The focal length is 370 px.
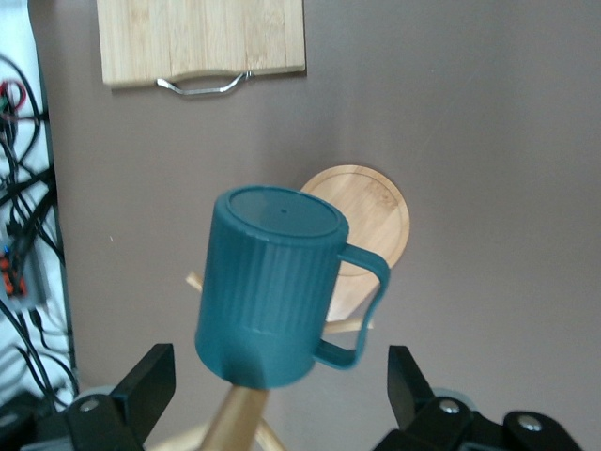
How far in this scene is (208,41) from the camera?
41.5cm

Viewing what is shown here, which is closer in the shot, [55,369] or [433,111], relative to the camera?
[433,111]

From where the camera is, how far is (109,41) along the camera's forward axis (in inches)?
16.68

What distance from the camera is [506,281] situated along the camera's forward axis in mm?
424

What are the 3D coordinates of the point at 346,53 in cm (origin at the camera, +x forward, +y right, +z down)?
(41.9, 5.0, -20.4)

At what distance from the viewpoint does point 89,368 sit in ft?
1.55

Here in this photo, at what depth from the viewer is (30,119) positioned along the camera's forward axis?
45.9 cm

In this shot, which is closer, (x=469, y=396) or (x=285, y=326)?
(x=285, y=326)

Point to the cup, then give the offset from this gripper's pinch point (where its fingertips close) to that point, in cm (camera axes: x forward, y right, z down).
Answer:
[268, 292], offset (1.9, -0.7, -3.0)

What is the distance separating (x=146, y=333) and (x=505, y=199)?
467 millimetres

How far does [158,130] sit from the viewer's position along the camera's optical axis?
44.3 centimetres

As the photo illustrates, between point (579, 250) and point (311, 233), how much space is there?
39.1cm

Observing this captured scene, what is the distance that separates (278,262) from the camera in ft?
0.58

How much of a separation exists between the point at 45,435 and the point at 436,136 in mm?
422

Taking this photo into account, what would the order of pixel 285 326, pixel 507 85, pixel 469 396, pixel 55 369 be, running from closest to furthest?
1. pixel 285 326
2. pixel 507 85
3. pixel 469 396
4. pixel 55 369

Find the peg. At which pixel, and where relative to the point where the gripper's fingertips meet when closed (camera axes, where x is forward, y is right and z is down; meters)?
(236,417), offset (0.015, -0.023, 0.031)

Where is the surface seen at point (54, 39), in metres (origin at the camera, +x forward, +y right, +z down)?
(0.442, -0.304, -0.232)

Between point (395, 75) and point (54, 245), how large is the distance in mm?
475

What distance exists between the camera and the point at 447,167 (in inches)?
16.53
